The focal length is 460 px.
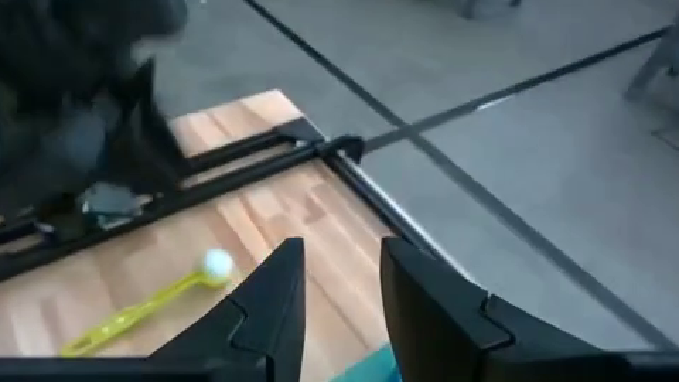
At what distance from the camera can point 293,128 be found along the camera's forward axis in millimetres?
736

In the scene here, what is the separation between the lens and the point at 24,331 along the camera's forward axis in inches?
18.16

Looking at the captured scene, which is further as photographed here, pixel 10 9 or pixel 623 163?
pixel 623 163

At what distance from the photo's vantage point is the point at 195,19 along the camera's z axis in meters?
2.773

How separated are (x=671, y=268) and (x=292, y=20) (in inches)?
94.02

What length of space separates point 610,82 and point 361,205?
2.868m

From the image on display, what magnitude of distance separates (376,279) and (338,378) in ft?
0.578

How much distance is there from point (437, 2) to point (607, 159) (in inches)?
69.94

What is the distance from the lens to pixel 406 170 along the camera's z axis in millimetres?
2057

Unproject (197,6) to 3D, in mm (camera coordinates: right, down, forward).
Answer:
(-919, -1192, 2883)

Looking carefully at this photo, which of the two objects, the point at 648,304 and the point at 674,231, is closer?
the point at 648,304

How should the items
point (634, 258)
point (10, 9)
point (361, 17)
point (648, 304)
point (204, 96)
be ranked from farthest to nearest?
point (361, 17) > point (204, 96) > point (634, 258) > point (648, 304) > point (10, 9)

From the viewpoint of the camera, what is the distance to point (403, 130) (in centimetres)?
226.4

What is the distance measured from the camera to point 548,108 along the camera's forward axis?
102.77 inches

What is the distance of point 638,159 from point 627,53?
1.263 m

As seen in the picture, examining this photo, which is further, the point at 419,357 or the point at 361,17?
the point at 361,17

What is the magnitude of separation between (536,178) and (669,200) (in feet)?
2.005

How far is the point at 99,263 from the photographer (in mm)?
532

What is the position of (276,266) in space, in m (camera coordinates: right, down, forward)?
(-0.012, 0.014, 0.087)

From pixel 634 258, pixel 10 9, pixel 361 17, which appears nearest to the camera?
pixel 10 9

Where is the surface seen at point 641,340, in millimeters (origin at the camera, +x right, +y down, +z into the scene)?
(1015, 503, 1611)

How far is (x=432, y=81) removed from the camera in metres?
2.642

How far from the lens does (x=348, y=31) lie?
2943mm
